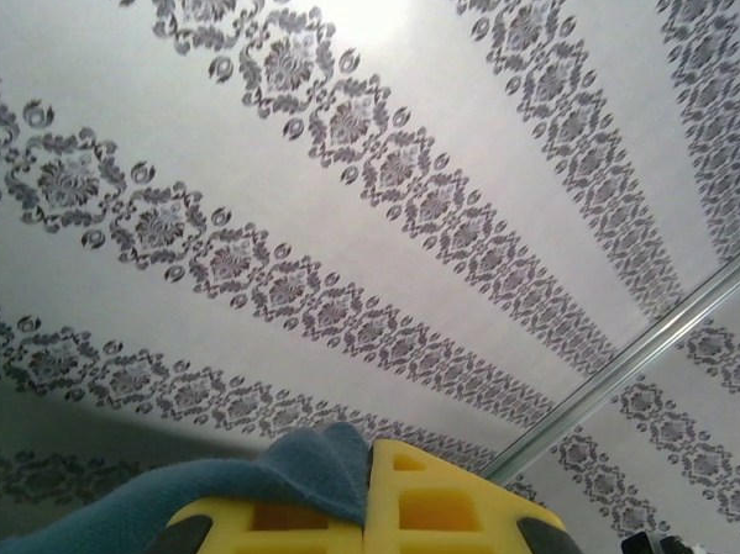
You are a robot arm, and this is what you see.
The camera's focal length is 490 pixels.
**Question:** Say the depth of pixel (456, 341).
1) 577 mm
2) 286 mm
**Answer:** 1

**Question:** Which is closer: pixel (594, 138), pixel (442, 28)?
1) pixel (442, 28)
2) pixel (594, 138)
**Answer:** 1

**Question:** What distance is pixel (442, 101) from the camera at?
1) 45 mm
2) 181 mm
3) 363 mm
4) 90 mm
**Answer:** 3

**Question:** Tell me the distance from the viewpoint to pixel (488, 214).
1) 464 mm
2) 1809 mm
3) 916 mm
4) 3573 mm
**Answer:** 1

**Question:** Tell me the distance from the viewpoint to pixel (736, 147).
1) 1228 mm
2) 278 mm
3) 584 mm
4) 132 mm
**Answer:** 3

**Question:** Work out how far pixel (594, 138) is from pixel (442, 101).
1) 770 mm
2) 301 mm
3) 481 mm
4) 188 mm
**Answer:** 4

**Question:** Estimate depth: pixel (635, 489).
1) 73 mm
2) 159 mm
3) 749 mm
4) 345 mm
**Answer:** 3

